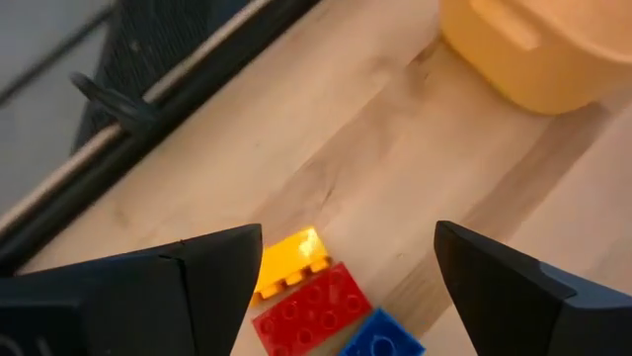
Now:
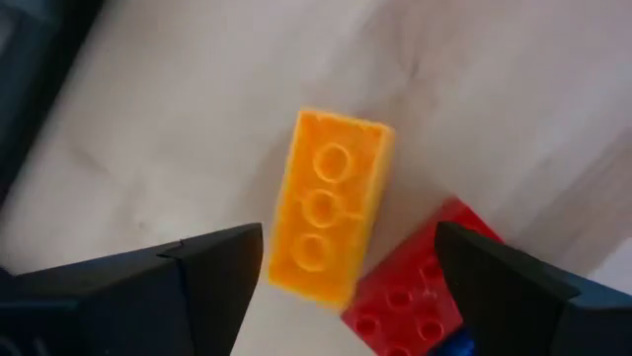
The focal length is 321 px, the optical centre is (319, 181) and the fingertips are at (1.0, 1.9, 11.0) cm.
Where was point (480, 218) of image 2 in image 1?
[357, 285]
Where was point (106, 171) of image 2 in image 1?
[130, 223]
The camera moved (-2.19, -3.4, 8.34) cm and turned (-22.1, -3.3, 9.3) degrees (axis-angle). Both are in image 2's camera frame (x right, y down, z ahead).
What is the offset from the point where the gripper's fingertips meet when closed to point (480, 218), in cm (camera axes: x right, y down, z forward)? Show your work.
Match in image 1: (357, 285)
Lens distortion: small
Corrected for the turn = (357, 285) rotated by (22.1, 3.3, -9.3) degrees = (380, 150)
Shift in x = 380 − 480 = -100 px
Pixels from centre = 380 − 319 = 61 px
Depth = (focal length × move right − pixels from centre × move ahead) / shift = (321 × (-2.19) − 61 × 8.34) / (-100) = (-702.99 − 508.74) / (-100) = -1211.73 / (-100) = 12.1 cm
Right of the camera = (x − centre x) × depth / focal length = (480 − 319) × 12.1 / 321 = 6.1 cm
Down from the camera = (y − centre y) × depth / focal length = (218 − 181) × 12.1 / 321 = 1.4 cm
From the fingertips = (right, down, depth) − fingertips = (6.1, 1.4, 12.1) − (1.0, 1.9, 11.0) = (5.1, -0.5, 1.1) cm
If I closed now, would that point be between the fingertips? no
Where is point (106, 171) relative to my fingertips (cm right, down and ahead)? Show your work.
Match in image 1: (130, 223)
Lens distortion: small
Corrected for the turn = (130, 223) rotated by (22.1, 3.3, -9.3) degrees = (152, 127)
Shift in x = 152 − 106 = 46 px
Pixels from centre = 152 − 319 = -167 px
Depth = (focal length × move right − pixels from centre × move ahead) / shift = (321 × (-2.19) − (-167) × 8.34) / 46 = (-702.99 − (-1392.78)) / 46 = 689.79 / 46 = 15.0 cm
Right of the camera = (x − centre x) × depth / focal length = (106 − 319) × 15.0 / 321 = -10.0 cm
Down from the camera = (y − centre y) × depth / focal length = (171 − 181) × 15.0 / 321 = -0.5 cm
From the fingertips = (right, down, depth) − fingertips = (-10.0, -0.5, 15.0) − (1.0, 1.9, 11.0) = (-11.0, -2.4, 4.0) cm
If I closed now, would that point be between the fingertips? no
